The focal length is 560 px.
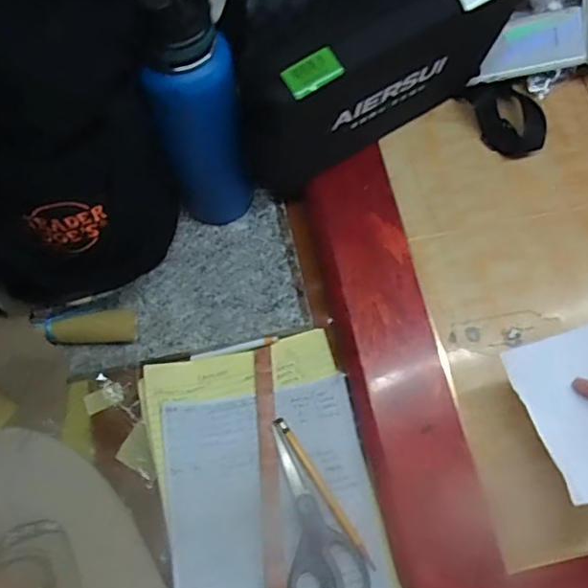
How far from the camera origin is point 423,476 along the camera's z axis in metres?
0.560

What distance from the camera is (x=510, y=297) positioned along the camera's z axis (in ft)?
2.055

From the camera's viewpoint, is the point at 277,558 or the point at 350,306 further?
the point at 350,306

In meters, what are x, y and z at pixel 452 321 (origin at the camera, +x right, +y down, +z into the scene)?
(0.175, 0.030, 0.618)

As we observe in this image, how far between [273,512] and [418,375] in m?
0.209

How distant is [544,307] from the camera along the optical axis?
625mm

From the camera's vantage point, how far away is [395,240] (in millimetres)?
654

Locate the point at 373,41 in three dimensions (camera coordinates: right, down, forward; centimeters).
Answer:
(8.1, -25.4, 56.4)

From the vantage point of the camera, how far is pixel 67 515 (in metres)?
0.577

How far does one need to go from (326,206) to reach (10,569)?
0.509 meters

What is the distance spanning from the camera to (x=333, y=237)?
661 millimetres

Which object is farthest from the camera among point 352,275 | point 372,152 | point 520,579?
point 372,152

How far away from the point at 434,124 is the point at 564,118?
6.30 inches

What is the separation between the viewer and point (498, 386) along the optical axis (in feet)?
1.939

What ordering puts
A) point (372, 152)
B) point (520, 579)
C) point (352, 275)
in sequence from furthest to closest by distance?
point (372, 152) > point (352, 275) > point (520, 579)

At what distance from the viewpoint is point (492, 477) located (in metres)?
0.557

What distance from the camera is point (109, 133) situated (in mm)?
540

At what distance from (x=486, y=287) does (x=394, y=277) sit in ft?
0.337

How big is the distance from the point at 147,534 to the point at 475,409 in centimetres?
36.4

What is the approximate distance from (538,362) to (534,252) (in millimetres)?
183

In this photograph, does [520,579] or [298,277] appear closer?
[520,579]

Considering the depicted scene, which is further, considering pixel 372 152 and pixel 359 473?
pixel 372 152

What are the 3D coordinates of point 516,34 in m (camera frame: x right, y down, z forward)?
(0.274, -0.319, 0.691)
